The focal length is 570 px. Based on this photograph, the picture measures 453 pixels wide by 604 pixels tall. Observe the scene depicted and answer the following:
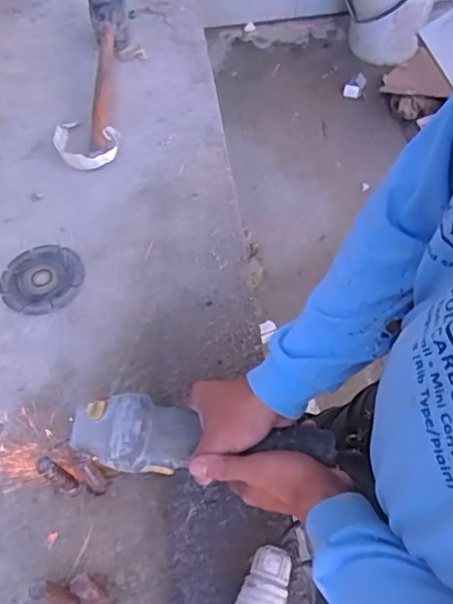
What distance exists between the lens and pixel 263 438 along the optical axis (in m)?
0.521

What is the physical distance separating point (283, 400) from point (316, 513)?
0.326 feet

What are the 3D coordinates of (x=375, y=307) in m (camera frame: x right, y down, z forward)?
(0.118, 0.005, 0.453)

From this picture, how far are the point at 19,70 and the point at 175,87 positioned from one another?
277 mm

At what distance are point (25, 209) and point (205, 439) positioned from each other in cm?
44.4

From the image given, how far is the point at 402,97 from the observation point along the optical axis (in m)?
1.817

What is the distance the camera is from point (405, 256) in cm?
42.4

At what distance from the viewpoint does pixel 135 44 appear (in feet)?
3.064

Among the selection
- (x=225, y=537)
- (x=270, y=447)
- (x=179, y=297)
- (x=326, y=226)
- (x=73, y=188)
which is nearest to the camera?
(x=270, y=447)

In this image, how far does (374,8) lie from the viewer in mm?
1735

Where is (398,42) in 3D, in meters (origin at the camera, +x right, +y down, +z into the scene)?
(0.573, -0.867, 1.870)

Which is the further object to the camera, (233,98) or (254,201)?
(233,98)

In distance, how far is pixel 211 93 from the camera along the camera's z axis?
89.7cm

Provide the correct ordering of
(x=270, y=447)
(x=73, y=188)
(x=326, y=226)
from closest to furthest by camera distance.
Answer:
(x=270, y=447) < (x=73, y=188) < (x=326, y=226)

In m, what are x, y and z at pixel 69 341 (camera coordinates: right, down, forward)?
(-0.188, 0.047, 0.688)

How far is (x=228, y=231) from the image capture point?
2.524 feet

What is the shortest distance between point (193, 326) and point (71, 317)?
0.149 metres

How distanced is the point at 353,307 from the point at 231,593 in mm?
305

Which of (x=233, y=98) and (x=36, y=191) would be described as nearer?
(x=36, y=191)

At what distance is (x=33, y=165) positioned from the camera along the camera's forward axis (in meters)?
0.835

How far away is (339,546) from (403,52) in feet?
6.208

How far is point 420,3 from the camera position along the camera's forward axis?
173.3 centimetres
